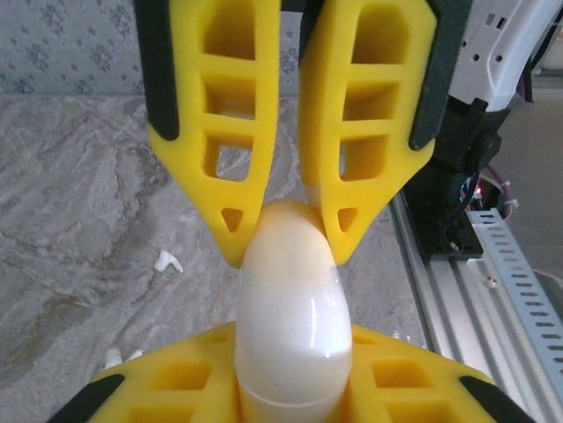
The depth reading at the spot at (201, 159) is 7 centimeters.
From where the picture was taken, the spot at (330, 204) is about 8 centimeters away.
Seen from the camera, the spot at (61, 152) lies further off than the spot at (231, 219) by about 42 centimeters.
